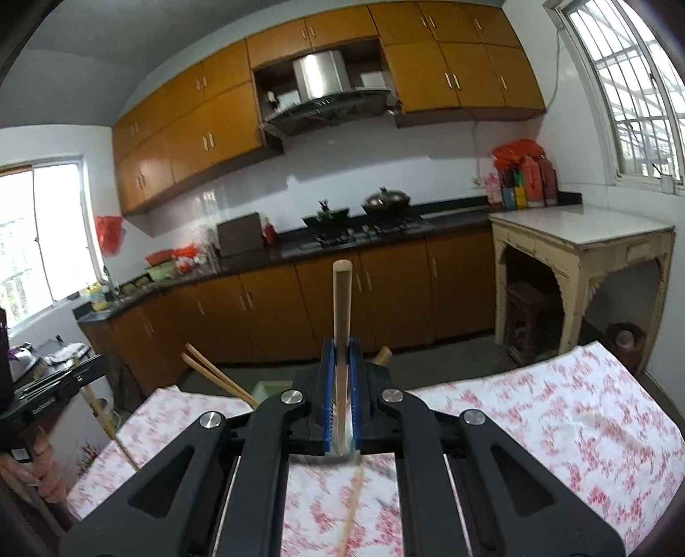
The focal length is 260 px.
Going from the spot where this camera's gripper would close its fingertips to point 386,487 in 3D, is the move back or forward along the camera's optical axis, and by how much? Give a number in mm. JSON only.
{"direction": "forward", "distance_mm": 167}

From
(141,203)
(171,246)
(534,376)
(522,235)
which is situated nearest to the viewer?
(534,376)

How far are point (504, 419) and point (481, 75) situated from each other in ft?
6.242

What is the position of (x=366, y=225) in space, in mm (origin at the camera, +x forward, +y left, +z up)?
(1667, -153, 337)

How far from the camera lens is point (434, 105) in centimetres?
130.5

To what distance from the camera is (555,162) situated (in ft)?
4.276

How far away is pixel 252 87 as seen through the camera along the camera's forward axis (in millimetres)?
1374

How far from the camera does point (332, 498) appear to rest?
11.50 inches

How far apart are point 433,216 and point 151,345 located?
2.236 metres

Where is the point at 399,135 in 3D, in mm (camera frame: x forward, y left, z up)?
(1725, -420, 1055)

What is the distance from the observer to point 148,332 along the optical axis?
1.483m

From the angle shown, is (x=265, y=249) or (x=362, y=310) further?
(x=265, y=249)

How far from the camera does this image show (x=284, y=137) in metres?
1.795

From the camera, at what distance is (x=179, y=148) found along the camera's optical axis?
155.4 cm

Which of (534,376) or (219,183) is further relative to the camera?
(219,183)

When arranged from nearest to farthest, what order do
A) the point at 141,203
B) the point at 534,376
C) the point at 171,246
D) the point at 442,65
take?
1. the point at 534,376
2. the point at 442,65
3. the point at 141,203
4. the point at 171,246

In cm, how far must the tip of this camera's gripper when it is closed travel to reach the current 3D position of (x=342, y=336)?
2.3

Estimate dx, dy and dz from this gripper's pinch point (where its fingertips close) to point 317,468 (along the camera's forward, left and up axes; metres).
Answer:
(0.222, 0.042, -0.277)

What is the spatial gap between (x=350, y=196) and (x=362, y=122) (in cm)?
59.0

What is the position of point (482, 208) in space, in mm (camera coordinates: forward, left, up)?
(1694, -1022, 510)

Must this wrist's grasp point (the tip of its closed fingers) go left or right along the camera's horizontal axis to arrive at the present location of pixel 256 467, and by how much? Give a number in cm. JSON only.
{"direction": "left", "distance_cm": 2.2}

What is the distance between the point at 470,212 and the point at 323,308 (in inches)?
46.22

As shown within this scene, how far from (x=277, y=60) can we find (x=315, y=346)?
1.983 m

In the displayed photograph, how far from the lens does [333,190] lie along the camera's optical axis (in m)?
1.906

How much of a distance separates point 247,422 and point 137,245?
281.1cm

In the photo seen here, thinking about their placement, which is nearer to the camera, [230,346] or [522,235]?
[522,235]

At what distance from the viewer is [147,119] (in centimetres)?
148.4
